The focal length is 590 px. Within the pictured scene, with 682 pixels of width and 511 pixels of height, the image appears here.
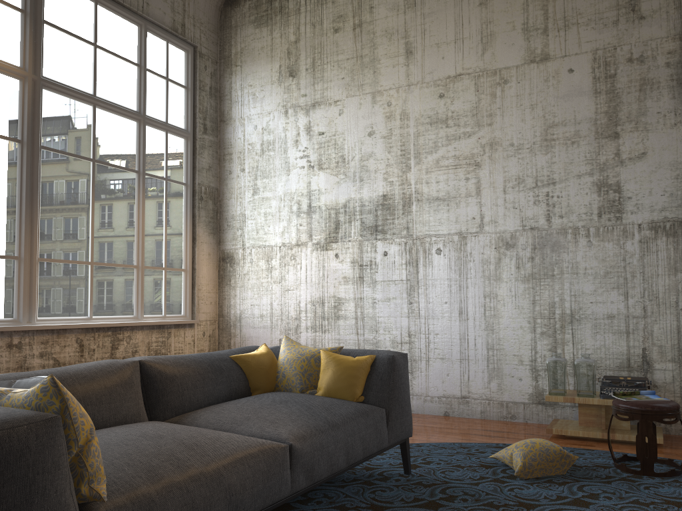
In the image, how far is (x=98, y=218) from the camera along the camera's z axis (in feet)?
19.6

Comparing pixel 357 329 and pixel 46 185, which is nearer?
pixel 46 185

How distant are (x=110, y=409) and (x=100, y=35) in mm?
4672

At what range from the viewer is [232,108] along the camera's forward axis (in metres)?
7.50

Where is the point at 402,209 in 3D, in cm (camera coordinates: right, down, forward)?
(66, -70, 636)

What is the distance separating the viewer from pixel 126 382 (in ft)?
9.87

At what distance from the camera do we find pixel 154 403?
318cm

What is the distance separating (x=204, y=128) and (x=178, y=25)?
1.21 meters

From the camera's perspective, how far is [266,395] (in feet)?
11.3

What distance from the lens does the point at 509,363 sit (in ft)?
18.9

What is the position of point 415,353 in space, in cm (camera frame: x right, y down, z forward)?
(78, 83, 622)

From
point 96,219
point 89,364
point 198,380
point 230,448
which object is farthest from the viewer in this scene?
point 96,219

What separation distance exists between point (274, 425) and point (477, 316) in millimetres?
3484

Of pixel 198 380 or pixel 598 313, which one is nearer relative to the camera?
pixel 198 380

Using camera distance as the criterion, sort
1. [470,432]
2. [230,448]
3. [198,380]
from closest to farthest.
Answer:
[230,448]
[198,380]
[470,432]

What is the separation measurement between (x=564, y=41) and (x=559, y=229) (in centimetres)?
181

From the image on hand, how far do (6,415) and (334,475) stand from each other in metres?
1.83

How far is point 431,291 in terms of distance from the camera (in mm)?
6172

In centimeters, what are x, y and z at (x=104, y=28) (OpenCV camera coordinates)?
(-245, -255, 611)

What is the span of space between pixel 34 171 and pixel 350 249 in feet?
10.6

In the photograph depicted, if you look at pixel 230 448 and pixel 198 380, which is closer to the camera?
pixel 230 448

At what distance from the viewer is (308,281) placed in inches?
270

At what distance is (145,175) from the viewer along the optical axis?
21.4ft
